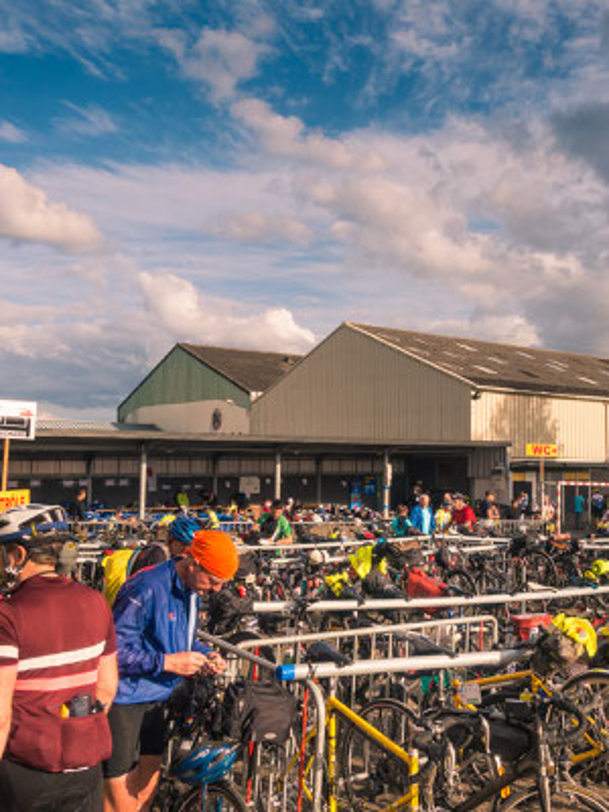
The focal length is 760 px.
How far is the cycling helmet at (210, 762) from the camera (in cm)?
323.8
